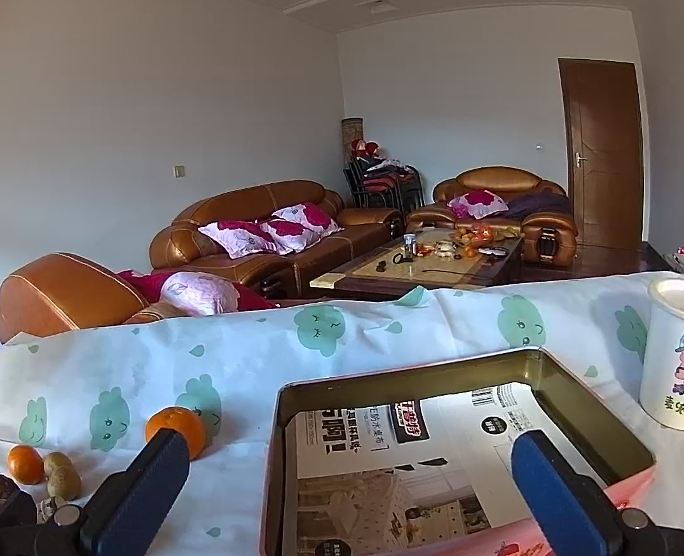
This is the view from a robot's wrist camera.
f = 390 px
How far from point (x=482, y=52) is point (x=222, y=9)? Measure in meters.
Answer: About 2.77 metres apart.
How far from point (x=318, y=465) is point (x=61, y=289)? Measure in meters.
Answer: About 1.20 metres apart.
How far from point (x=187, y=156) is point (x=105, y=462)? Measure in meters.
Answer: About 2.95 metres apart.
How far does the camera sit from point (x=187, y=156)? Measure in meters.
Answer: Its depth is about 2.79 metres.
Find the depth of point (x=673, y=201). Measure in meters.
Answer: It's roughly 2.65 metres from the lens.
